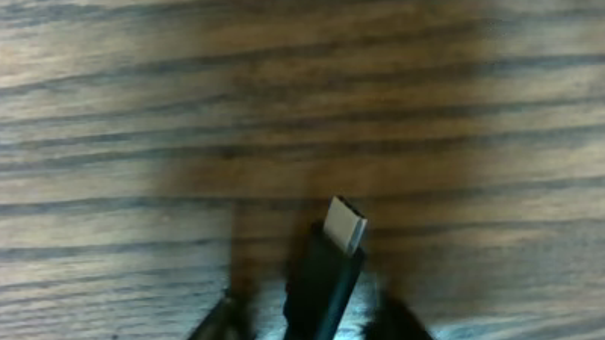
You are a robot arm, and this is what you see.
measured depth of the spot at (536, 236) (cm): 9.2
camera depth of the spot at (443, 65) (cm): 8.3
point-to-point distance the spot at (536, 236)–the spot at (371, 68) (cm): 4.5
spatial distance the spot at (443, 65) to the spot at (521, 53) (cm): 1.3
sensor-to-spot at (521, 53) distance (cm): 8.1
real distance the spot at (480, 102) to the spot at (468, 163) (cm): 1.2
the spot at (274, 62) depth (cm): 8.5
